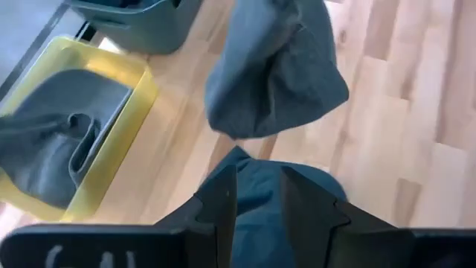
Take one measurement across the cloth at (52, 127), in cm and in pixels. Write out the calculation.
Actual size ≈ 20.5 cm
Opposite edges: (19, 188), (85, 70)
Size in pixels = √((85 - 19)² + (188 - 70)²) = 135 px
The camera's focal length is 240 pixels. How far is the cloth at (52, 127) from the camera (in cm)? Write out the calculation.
Distance = focal length · actual size / size in pixels = 240 · 20.5 / 135 = 36.4 cm
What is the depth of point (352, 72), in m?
0.403
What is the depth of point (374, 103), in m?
0.383
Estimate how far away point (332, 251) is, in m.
0.060
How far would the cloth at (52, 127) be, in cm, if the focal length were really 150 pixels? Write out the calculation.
Distance = focal length · actual size / size in pixels = 150 · 20.5 / 135 = 22.8 cm
